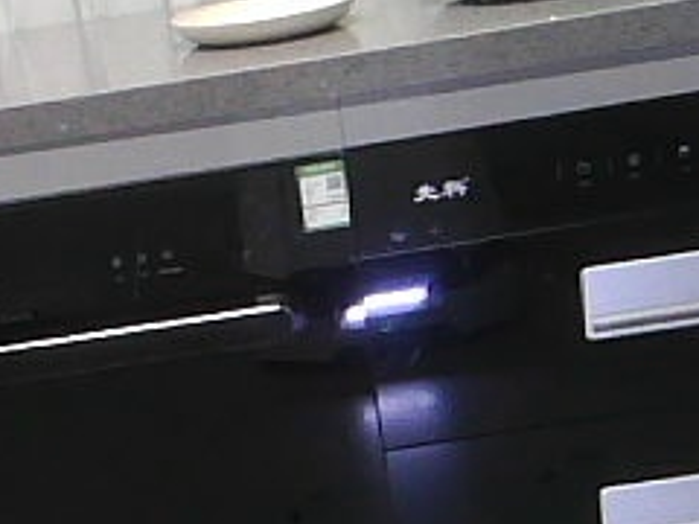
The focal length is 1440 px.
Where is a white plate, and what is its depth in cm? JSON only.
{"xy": [301, 10], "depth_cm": 143.1}
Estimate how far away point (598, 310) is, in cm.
142.1
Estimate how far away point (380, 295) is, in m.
1.409
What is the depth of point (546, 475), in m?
1.478
